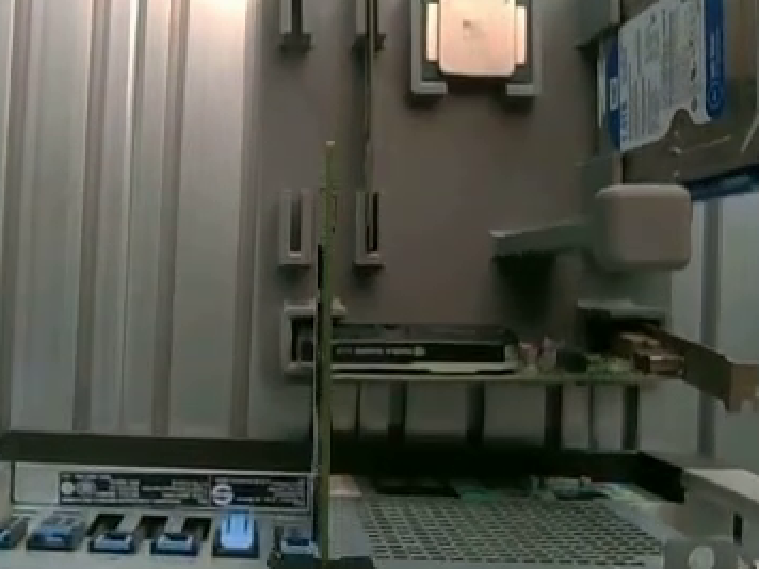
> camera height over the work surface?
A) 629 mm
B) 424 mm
B
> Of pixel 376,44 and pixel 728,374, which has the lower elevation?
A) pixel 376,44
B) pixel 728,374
A
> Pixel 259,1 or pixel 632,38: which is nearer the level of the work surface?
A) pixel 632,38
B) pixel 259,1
B
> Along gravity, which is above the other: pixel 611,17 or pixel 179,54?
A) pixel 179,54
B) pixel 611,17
B
